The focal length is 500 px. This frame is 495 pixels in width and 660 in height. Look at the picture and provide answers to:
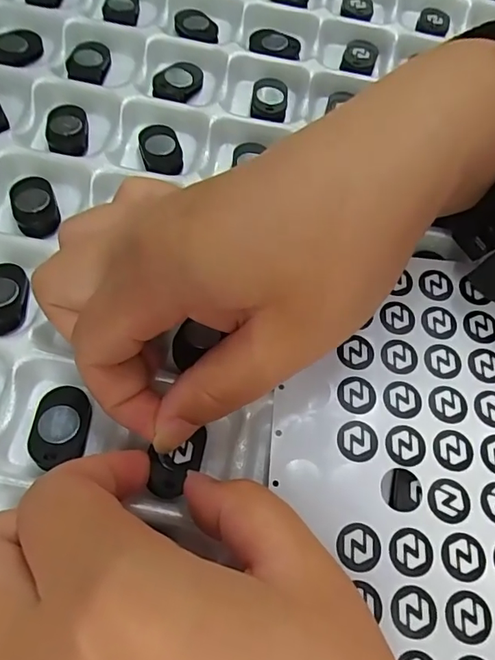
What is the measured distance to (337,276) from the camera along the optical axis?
0.133m

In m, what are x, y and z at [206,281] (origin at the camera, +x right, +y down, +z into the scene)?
(-0.011, -0.013, 0.130)

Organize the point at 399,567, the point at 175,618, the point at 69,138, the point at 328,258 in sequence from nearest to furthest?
the point at 175,618, the point at 328,258, the point at 399,567, the point at 69,138

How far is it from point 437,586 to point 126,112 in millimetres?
230

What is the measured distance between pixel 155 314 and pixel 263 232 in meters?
0.037

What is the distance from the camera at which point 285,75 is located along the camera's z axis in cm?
25.6

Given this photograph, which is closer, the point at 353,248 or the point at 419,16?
the point at 353,248

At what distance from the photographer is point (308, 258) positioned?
13.0 cm

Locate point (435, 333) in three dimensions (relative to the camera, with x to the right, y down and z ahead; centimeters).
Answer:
(7.2, 0.1, 19.2)

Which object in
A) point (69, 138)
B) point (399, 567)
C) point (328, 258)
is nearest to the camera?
point (328, 258)

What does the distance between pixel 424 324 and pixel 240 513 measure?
0.105 metres

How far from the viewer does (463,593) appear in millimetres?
152

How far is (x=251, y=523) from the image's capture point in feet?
0.432

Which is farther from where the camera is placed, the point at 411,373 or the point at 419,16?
the point at 419,16

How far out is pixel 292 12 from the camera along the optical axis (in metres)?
0.273

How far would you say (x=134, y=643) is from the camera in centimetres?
9.0

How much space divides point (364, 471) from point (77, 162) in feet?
0.567

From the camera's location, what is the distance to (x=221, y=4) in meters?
0.274

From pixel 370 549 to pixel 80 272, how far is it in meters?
0.127

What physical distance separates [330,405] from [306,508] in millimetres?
36

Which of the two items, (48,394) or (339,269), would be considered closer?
(339,269)

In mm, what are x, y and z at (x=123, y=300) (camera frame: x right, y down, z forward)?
(-33, -8, 134)

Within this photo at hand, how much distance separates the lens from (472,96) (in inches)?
5.54
